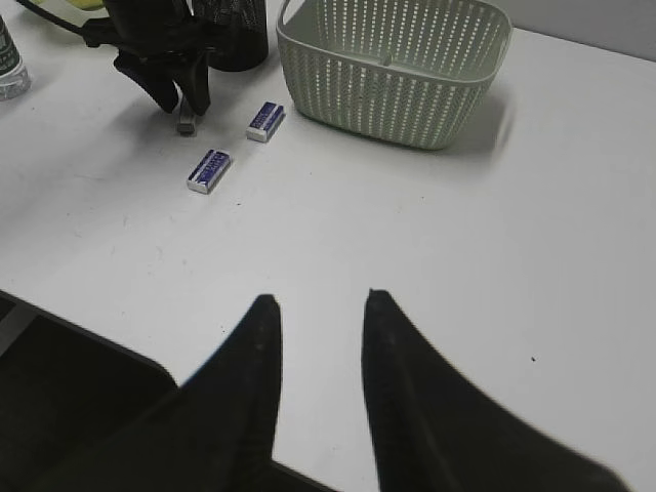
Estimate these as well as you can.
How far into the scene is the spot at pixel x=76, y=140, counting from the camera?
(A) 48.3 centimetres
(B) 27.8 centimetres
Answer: (A) 48.3 centimetres
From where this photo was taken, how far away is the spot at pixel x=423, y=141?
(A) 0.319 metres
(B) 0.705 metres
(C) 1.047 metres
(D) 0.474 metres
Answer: (D) 0.474 metres
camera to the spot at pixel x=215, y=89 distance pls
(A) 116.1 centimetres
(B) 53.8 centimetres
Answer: (B) 53.8 centimetres
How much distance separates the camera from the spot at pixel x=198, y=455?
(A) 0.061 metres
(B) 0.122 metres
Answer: (A) 0.061 metres
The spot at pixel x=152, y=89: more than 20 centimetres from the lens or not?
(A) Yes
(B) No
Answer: (A) Yes
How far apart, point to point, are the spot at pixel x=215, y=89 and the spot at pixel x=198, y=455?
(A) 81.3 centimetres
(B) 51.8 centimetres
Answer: (B) 51.8 centimetres
